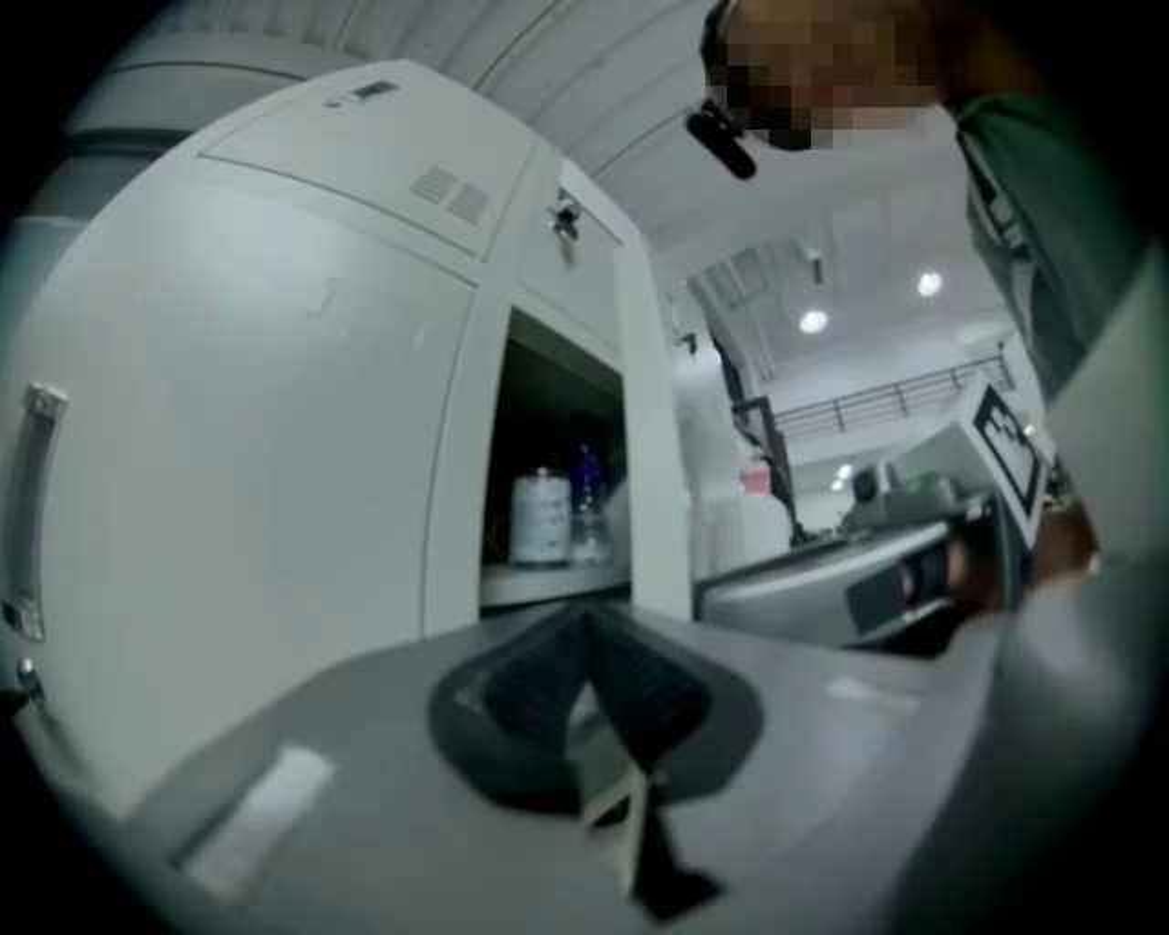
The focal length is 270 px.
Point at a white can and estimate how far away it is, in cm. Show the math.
Position in the image: (541, 495)
Edges: (512, 517), (570, 517)
Span in the image = 570 − 512 = 58 px
Real span ≈ 6.5 cm
Depth = focal length × real span / span in the image = 270 × 6.5 / 58 = 30.3 cm
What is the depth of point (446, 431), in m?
0.140
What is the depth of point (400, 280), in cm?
13.1
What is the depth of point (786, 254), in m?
3.220
